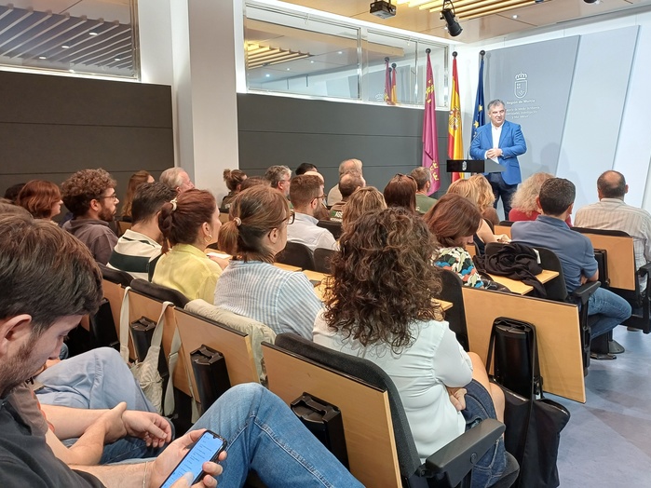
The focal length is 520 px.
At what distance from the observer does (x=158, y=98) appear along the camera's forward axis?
19.6 feet

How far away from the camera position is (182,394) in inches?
86.5

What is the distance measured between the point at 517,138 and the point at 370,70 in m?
2.42

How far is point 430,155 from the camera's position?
8.38m

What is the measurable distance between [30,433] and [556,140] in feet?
26.3

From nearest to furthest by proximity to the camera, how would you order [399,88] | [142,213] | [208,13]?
[142,213], [208,13], [399,88]

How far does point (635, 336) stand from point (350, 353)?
3348 mm

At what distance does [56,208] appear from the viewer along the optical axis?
363cm

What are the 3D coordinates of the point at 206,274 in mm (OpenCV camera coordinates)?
(-544, 138, 2366)

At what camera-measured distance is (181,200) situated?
96.8 inches

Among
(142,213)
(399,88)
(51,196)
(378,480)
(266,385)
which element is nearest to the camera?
(378,480)

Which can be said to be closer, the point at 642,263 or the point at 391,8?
the point at 642,263

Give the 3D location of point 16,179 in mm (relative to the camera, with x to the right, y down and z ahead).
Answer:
(-3085, -646, 5182)

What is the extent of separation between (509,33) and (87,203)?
7069mm

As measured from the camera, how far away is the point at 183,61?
5.81m

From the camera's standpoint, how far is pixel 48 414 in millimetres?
1557

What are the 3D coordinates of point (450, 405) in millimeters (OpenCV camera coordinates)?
(379, 490, 1570)

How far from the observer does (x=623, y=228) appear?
3.67 m

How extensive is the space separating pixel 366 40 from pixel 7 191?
5446mm

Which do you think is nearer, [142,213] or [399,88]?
[142,213]

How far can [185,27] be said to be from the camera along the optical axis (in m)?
5.67

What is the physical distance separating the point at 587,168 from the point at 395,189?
193 inches

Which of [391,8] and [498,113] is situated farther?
[498,113]
